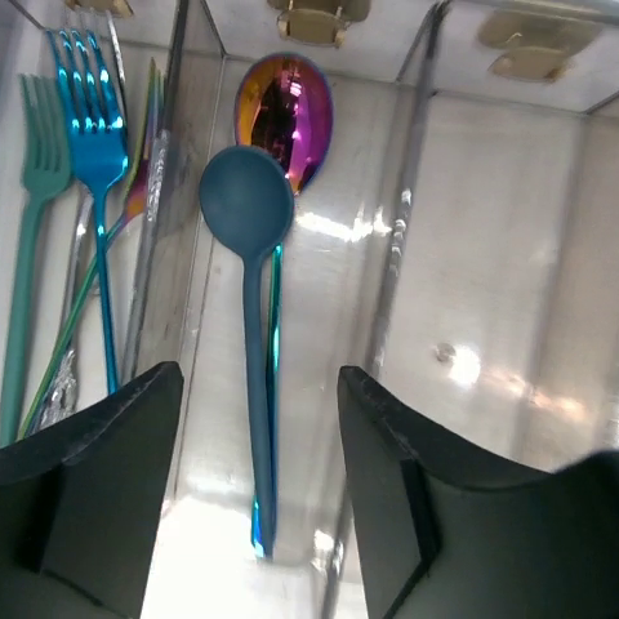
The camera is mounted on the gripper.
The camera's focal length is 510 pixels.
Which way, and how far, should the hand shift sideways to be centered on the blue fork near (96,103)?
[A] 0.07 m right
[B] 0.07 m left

B

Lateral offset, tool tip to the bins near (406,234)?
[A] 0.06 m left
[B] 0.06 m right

B

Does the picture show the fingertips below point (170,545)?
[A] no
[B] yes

A

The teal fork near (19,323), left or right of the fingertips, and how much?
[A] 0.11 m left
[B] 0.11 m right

A

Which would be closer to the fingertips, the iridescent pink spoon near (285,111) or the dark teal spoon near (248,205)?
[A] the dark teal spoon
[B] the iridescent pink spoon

A

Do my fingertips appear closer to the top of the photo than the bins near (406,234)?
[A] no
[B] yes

A

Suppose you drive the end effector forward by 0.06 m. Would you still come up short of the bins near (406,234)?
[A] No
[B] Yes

B

